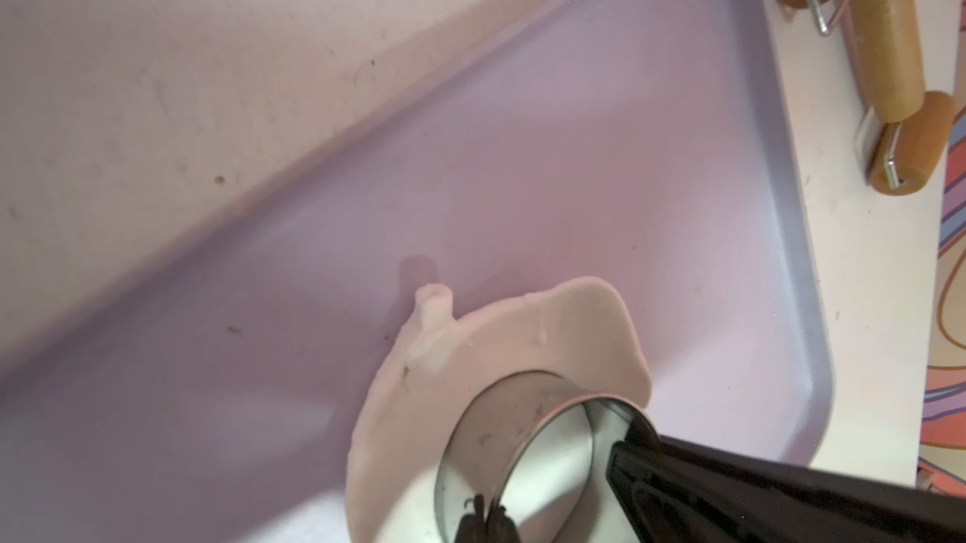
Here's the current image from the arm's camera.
Prompt: Quick one: gripper-relative move to the wooden roller at column 889, row 58, all three components?
Response: right 21.5cm, up 10.7cm, forward 18.0cm

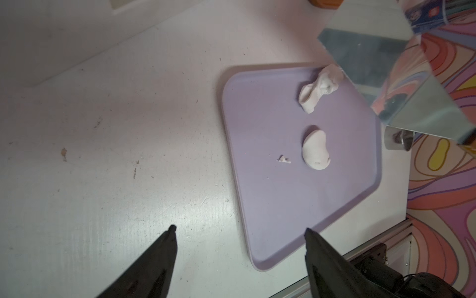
Prompt: Quick one: gripper-relative move to the ragged dough scrap, all three components?
Response: right 12.7cm, up 4.5cm, forward 21.4cm

